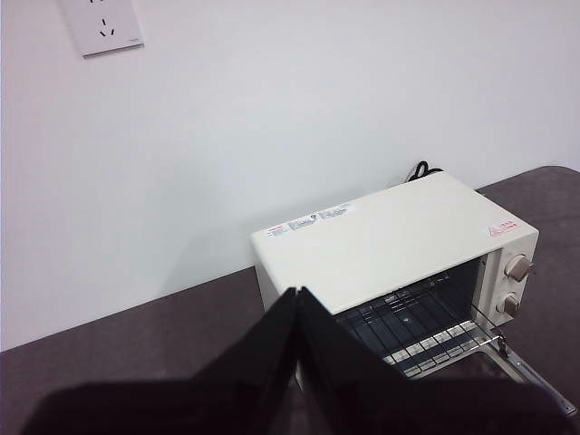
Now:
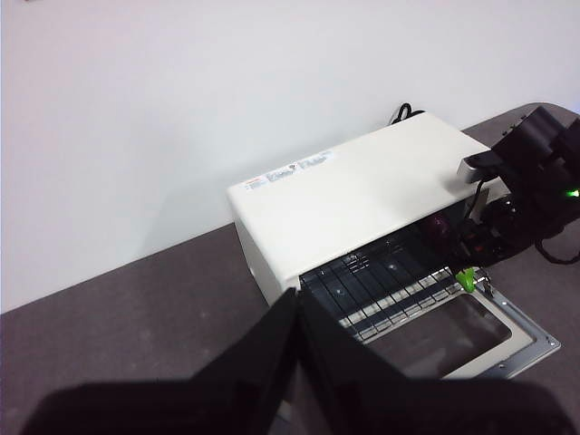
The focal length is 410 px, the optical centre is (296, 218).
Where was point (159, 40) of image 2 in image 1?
[199, 97]
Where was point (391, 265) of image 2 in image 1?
[406, 319]
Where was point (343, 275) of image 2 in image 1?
[359, 325]
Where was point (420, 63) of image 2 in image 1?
[437, 126]
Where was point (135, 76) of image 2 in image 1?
[174, 128]
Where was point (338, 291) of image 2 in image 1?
hidden
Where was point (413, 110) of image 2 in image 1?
[430, 167]
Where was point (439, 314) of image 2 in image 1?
[453, 371]
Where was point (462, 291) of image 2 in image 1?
[477, 348]
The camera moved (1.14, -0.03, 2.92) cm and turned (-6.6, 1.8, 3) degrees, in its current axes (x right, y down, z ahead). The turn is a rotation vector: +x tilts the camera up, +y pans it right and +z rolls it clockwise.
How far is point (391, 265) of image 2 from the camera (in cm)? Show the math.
In image 1: (406, 319)
Lens distortion: small
Corrected for the turn = (406, 319) rotated by (6.6, -1.8, -3) degrees = (394, 264)
Parallax in x = 394 - 391 = 3 px, too small to triangulate
Depth ≈ 67.0 cm
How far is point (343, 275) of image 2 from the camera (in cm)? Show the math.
In image 1: (359, 325)
Lens distortion: small
Corrected for the turn = (359, 325) rotated by (6.6, -1.8, -3) degrees = (349, 272)
Parallax in x = 349 - 343 = 6 px, too small to triangulate
Depth ≈ 67.2 cm
